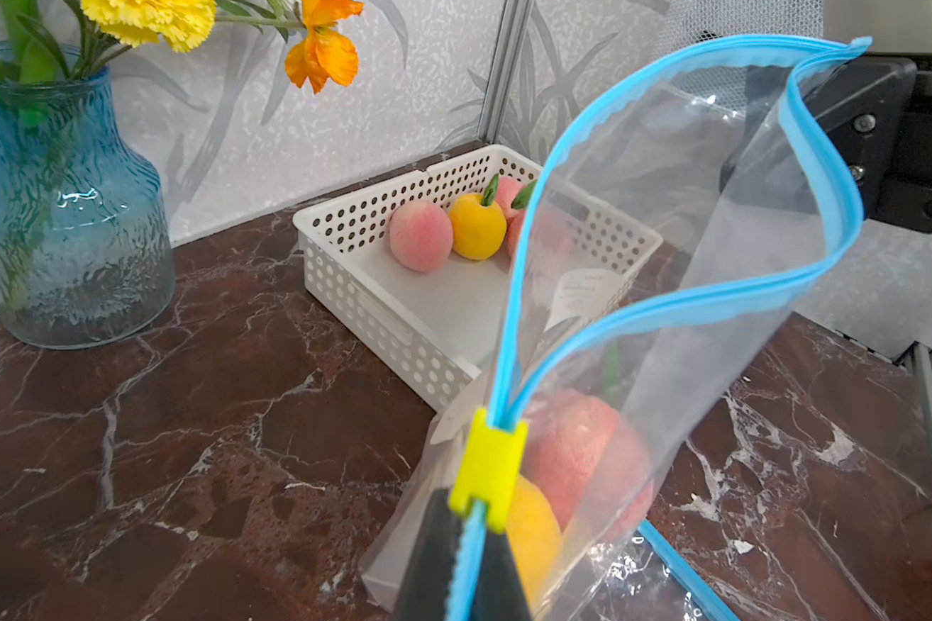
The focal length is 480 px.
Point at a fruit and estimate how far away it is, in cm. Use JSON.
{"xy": [420, 225], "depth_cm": 51.0}
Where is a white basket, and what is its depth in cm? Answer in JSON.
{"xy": [440, 340], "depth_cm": 35.8}
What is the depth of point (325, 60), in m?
0.296
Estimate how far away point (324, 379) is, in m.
0.408
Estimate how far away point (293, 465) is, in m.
0.346
